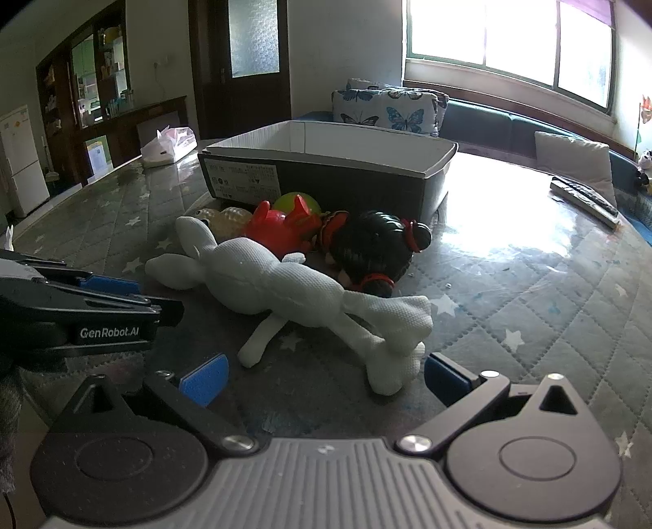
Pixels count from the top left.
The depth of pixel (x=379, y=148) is 410 millimeters.
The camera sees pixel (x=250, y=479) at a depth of 45 millimeters.
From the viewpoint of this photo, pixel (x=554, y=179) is 468 millimeters away.
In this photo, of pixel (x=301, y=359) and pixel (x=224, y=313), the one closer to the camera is pixel (x=301, y=359).
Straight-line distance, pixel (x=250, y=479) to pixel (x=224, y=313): 179 millimeters.
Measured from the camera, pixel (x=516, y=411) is 73 millimeters away.
